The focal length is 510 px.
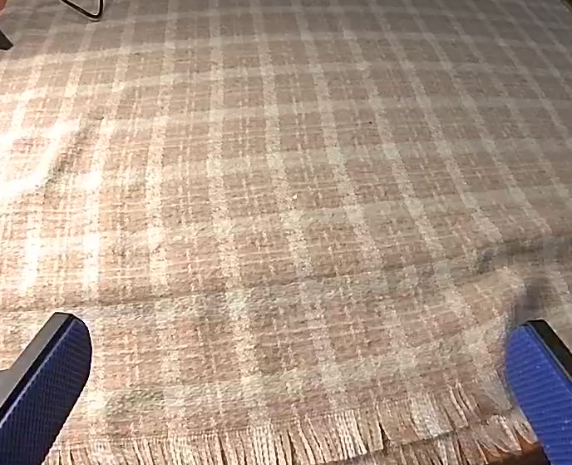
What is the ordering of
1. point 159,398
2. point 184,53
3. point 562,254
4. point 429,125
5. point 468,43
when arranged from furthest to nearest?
point 468,43 → point 184,53 → point 429,125 → point 562,254 → point 159,398

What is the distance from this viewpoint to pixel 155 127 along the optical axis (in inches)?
13.57

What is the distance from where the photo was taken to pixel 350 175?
0.33m

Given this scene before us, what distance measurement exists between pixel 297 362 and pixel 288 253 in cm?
6.4

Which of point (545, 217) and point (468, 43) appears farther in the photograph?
point (468, 43)

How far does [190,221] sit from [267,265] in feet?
0.18

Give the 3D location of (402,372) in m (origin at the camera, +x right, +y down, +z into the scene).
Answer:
(0.059, 0.072, 0.253)

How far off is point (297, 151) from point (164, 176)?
3.50 inches

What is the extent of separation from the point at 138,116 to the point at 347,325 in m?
0.21

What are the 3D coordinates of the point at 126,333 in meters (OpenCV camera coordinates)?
(-0.083, 0.054, 0.257)

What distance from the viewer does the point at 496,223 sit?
30.6 centimetres

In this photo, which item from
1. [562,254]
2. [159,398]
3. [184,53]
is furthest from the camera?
[184,53]

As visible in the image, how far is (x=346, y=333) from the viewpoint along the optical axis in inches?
10.44

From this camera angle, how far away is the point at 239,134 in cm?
34.4

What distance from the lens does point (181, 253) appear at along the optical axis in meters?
0.28

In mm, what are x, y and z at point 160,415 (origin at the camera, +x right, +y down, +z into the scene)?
(-60, 89, 233)

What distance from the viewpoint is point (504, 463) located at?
229 mm

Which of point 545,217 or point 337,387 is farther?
point 545,217

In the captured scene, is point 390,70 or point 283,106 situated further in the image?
point 390,70

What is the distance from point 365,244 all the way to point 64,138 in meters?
0.22

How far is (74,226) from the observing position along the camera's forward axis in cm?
29.0

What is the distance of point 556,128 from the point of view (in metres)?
0.38

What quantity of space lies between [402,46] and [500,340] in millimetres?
280
